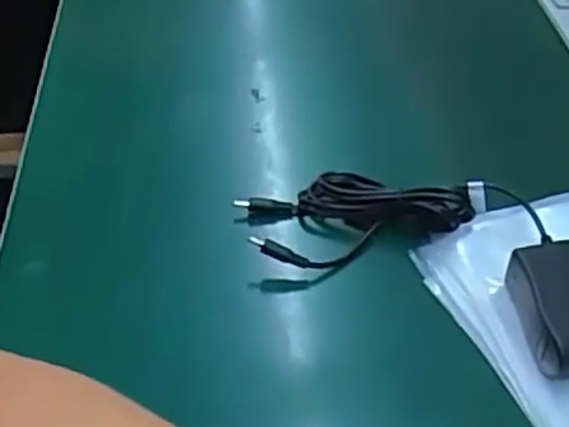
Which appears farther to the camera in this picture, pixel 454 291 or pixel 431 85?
pixel 431 85

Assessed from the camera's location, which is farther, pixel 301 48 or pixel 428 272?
pixel 301 48

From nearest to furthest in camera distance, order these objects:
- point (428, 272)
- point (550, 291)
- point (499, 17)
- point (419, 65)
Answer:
point (550, 291)
point (428, 272)
point (499, 17)
point (419, 65)

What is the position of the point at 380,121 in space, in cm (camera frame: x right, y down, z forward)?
(12.1, -11.6, 101.4)

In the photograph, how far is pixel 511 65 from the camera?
90.8 centimetres

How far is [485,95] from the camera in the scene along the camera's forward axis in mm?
950

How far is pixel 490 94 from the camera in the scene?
94.8 centimetres

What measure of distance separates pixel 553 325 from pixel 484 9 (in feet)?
1.80

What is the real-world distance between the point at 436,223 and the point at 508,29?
48.1 centimetres

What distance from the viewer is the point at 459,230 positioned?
46.4cm

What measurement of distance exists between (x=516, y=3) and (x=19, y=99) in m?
0.62

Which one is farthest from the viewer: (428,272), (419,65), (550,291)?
(419,65)

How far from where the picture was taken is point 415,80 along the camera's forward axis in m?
0.97

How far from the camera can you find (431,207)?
457mm

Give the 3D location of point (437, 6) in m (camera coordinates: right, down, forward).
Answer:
(0.166, -0.224, 0.872)

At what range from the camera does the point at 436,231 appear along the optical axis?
1.540 ft

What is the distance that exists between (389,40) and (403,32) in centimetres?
1.9

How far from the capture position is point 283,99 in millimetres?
998

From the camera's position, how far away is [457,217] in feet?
1.52

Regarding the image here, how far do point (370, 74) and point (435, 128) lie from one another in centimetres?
11.6

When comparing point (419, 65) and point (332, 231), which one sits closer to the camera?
point (332, 231)

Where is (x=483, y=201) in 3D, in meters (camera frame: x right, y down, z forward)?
(0.116, -0.007, 0.469)

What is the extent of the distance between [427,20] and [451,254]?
1.666ft
